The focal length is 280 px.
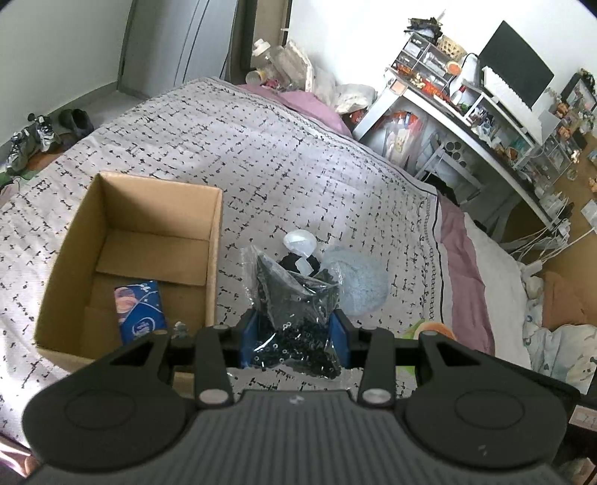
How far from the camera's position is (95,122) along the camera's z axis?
3.380ft

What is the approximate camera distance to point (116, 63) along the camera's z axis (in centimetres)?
110.3

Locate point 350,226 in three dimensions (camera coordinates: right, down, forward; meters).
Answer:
(0.096, -0.039, 0.480)

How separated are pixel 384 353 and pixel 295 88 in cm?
94.7

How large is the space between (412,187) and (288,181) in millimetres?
396

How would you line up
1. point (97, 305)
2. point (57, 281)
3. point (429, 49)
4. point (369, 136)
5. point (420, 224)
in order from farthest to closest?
point (369, 136)
point (429, 49)
point (420, 224)
point (97, 305)
point (57, 281)

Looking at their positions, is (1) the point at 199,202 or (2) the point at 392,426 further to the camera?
(1) the point at 199,202

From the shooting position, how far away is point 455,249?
0.605 m

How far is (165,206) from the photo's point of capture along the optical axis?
29.4cm

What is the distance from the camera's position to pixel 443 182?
45.90 inches

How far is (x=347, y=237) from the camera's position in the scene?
45.8 cm

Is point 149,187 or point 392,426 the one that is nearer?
point 392,426

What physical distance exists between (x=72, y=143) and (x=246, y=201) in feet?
3.411

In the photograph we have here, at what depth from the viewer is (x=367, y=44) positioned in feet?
2.895

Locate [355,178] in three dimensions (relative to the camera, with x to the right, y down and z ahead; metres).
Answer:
(0.134, -0.158, 0.604)

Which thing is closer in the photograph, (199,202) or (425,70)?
(199,202)

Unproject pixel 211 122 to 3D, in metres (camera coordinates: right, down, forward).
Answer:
(-0.179, -0.271, 0.533)

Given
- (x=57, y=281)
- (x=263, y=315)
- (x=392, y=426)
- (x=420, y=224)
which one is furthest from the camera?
(x=420, y=224)

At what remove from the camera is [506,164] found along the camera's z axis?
0.758 meters

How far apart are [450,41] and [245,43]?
75.1 centimetres

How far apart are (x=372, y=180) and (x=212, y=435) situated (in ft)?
2.139

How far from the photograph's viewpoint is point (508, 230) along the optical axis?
3.584 feet

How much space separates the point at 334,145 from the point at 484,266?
530 millimetres
